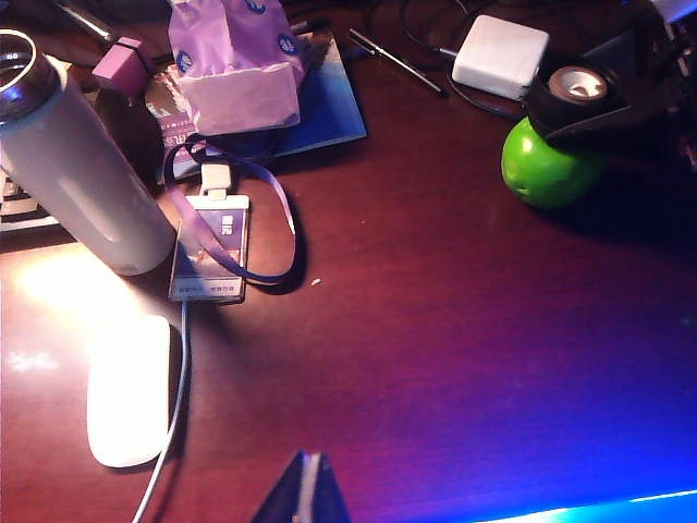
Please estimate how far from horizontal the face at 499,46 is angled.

1°

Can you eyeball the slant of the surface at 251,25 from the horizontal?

34°

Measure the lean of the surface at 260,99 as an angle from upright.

5°

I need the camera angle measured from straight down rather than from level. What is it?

28°

